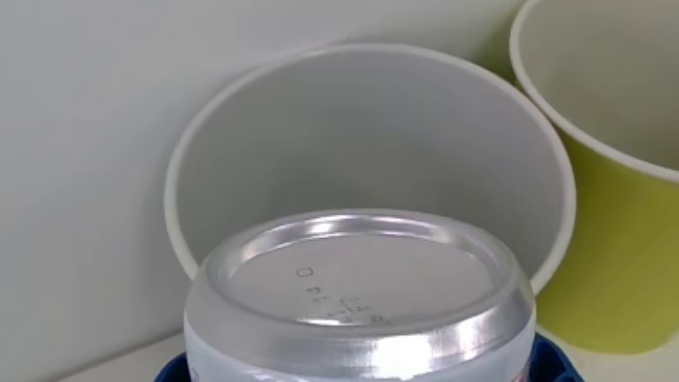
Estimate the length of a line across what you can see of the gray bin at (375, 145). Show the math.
Physical size ≈ 20.9 cm
Opposite edges: (172, 156), (570, 172)
Size in pixels = √((570 - 172)² + (172 - 156)²) = 398 px
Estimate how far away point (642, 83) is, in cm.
50.0
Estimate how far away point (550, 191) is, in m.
0.348
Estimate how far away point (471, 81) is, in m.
0.408
